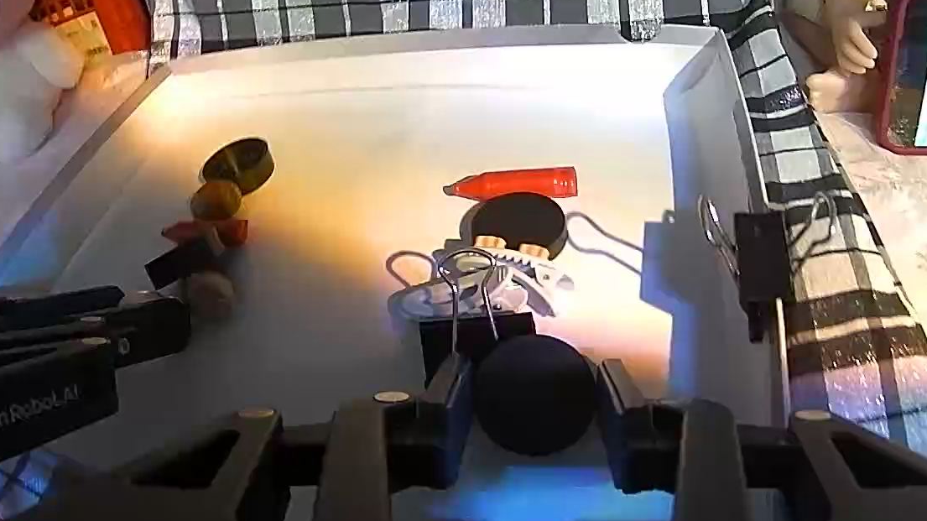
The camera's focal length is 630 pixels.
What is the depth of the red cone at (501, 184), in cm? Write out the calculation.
True size ≈ 5.2 cm
Opposite edges: (444, 187), (576, 181)
Size in the image = √((576 − 444)² + (187 − 181)²) = 132 px
Depth = focal length × true size / size in the image = 630 × 5.2 / 132 = 24.8 cm
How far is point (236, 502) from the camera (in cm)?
6.1
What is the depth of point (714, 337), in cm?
17.7
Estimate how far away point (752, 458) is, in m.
0.081
